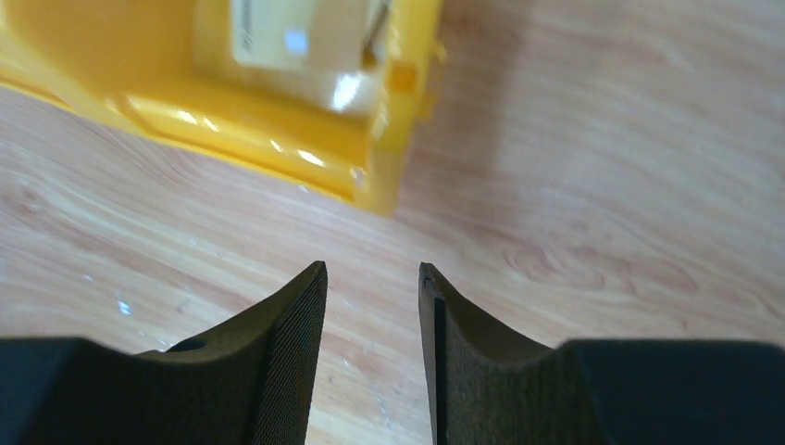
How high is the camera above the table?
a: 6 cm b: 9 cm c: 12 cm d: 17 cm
d
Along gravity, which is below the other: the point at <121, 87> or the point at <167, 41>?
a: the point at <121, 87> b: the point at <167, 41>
b
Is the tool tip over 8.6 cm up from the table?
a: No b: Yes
a
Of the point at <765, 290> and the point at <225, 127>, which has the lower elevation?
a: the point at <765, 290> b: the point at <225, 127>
a
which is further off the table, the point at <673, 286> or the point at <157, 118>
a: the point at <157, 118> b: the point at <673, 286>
a
